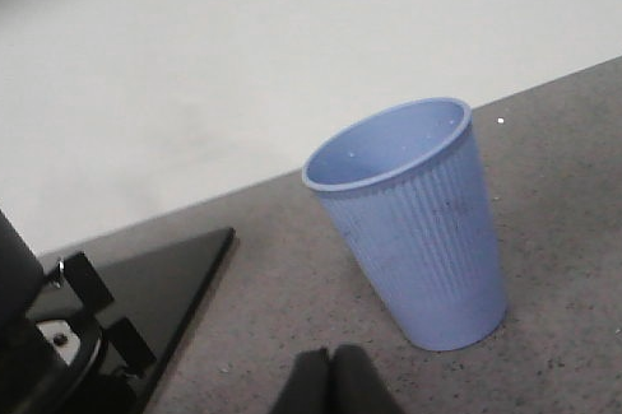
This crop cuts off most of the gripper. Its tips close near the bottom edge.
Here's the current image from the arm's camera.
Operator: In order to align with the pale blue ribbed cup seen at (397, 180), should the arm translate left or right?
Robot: right
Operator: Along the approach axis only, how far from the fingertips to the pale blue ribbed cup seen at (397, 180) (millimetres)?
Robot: 139
